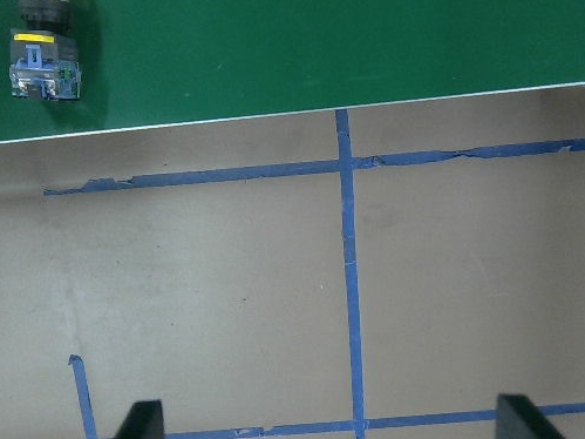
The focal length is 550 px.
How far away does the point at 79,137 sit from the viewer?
1.425 ft

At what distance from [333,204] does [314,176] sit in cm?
2.8

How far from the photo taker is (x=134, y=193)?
17.56 inches

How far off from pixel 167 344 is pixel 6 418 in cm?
16.6

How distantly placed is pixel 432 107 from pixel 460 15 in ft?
0.310

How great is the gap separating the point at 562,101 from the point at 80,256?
413mm

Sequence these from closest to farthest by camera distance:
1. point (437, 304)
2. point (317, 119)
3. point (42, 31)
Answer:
point (42, 31)
point (317, 119)
point (437, 304)

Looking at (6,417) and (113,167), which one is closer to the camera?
(113,167)

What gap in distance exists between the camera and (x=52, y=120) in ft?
1.179

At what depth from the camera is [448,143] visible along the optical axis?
440mm

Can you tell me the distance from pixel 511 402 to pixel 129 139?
367 mm

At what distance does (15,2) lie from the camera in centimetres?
34.5

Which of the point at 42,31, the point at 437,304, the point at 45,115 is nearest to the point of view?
the point at 42,31

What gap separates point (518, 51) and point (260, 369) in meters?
0.326

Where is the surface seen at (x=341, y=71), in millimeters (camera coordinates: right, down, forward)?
(32, -97, 354)

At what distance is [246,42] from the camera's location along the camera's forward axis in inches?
13.79

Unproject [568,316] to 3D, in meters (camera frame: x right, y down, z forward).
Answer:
(0.239, 0.084, 0.477)

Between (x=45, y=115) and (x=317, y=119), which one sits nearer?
(x=45, y=115)

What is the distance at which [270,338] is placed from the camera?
0.478 metres

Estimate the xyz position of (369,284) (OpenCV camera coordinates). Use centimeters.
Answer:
(6.6, 5.6, 46.8)

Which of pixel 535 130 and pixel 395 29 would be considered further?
pixel 535 130

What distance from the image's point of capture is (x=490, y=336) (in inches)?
18.91

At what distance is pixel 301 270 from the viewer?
46.4 cm
